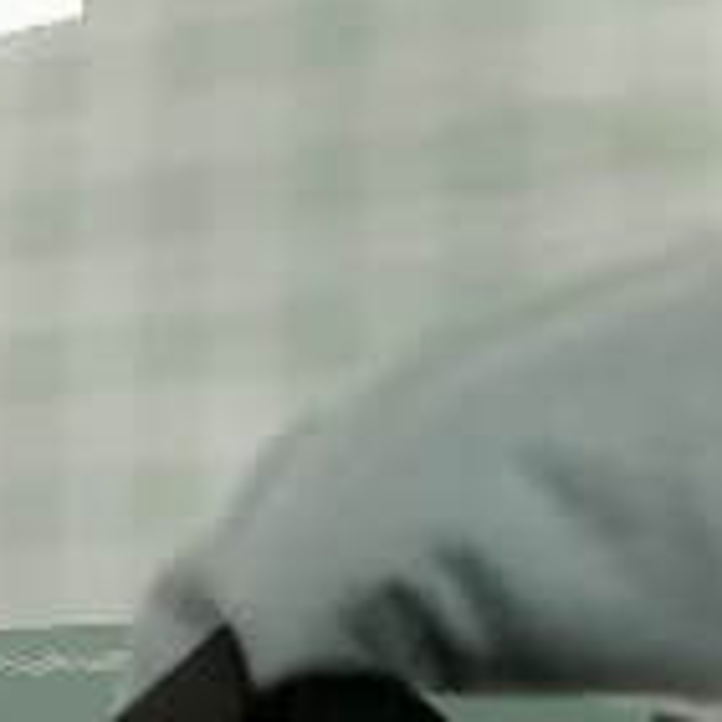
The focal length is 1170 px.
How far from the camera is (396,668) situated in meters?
0.158

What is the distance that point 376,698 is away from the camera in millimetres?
153

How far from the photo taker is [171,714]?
14.4 cm

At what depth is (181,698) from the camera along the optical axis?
150 millimetres
